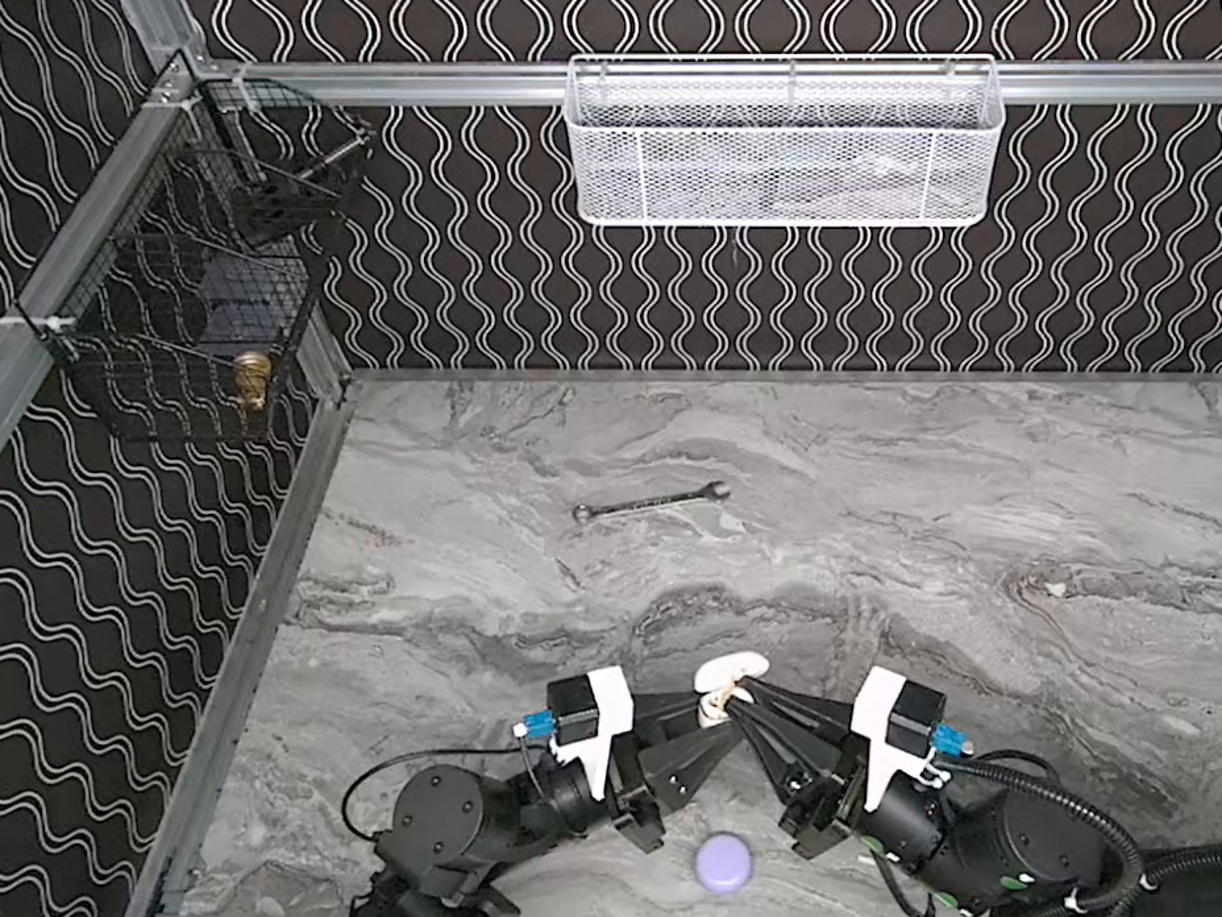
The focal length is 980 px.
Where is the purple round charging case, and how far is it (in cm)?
(724, 859), 85.3 cm
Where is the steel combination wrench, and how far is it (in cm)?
(709, 486), 112.2 cm
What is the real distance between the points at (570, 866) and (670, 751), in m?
0.29
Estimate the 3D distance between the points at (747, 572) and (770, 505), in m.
0.09
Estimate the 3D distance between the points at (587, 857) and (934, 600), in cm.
43.1
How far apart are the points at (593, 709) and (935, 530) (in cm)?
59.7
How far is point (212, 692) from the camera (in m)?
1.02
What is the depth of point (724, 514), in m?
1.10
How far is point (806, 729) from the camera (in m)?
0.61
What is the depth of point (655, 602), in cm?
102.7
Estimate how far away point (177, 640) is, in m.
0.95
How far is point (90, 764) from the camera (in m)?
0.82
